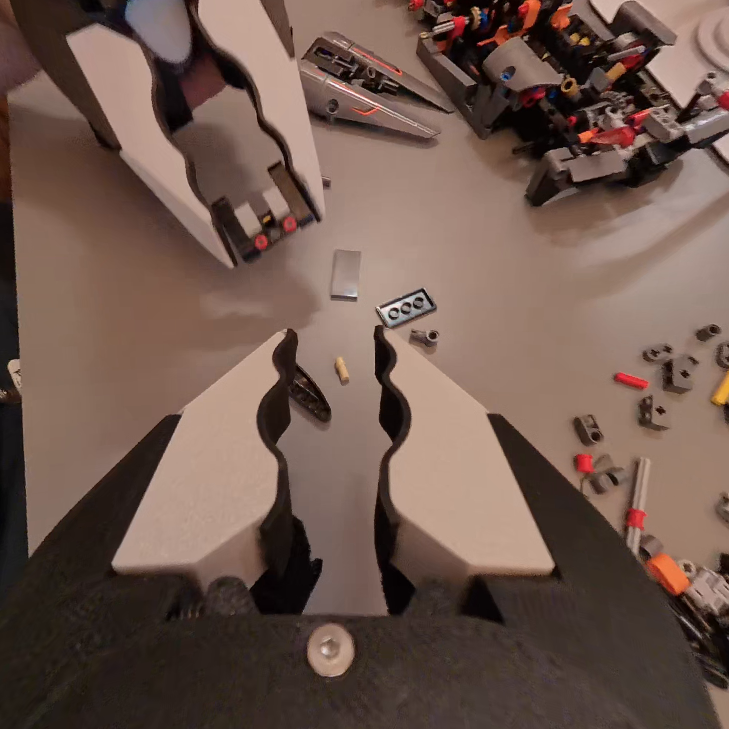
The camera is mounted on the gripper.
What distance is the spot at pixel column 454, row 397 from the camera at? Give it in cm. 10.0 centimetres
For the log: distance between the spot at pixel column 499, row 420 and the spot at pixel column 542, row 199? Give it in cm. 21.3 centimetres
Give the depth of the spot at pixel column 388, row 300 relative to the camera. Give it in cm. 23.7 centimetres
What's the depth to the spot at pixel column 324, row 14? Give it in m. 0.333 metres
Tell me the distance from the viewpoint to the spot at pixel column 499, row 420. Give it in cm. 9.5 centimetres
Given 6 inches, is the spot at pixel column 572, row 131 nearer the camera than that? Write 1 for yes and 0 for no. 0
